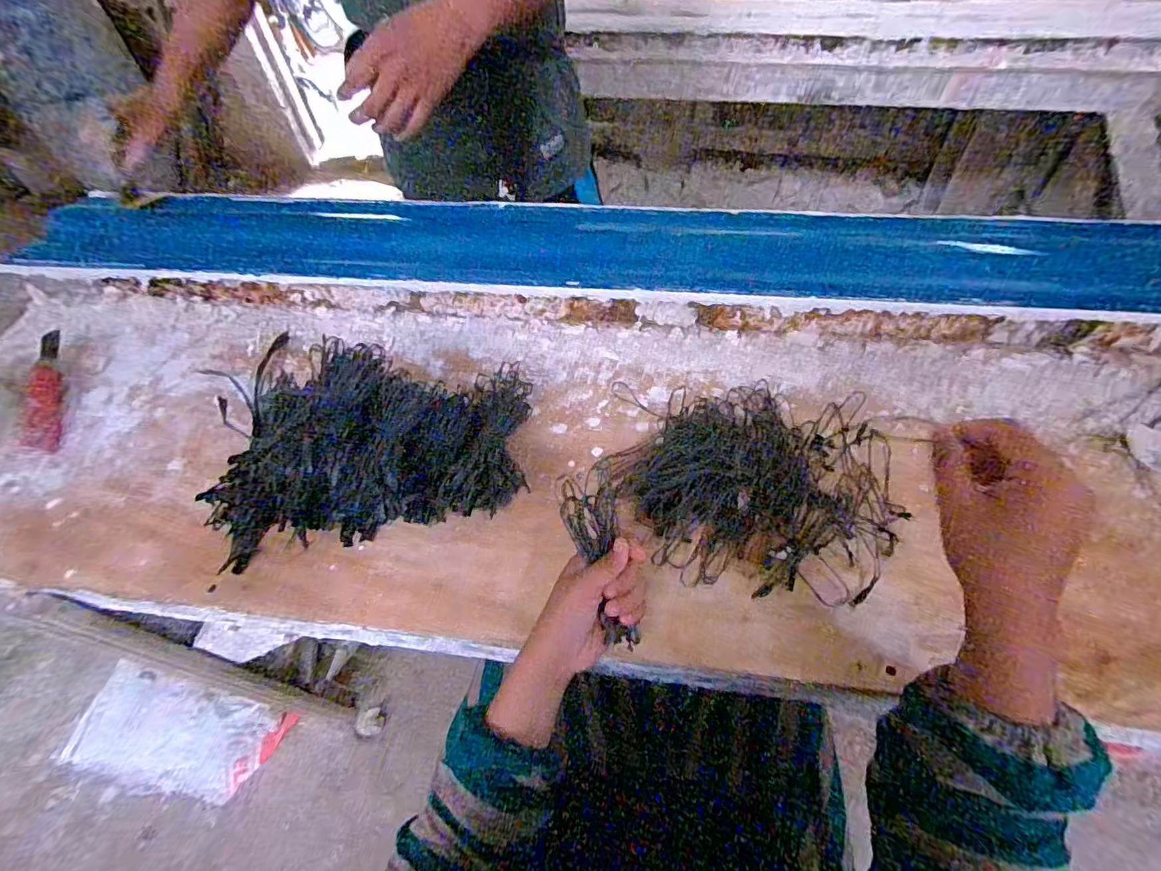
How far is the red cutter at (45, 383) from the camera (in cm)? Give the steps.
Edges: (51, 330), (41, 451)
Physical size across the line of sight ≈ 14.2 cm
Size in pixels = √((51 - 41)² + (451 - 330)²) = 121 px
Focal length ≈ 500 px
Depth = focal length × physical size / size in pixels = 500 × 14.2 / 121 = 58.7 cm
